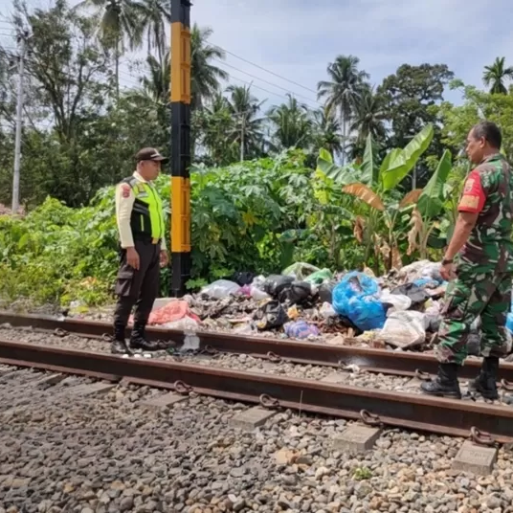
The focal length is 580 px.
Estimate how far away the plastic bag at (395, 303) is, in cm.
675.4
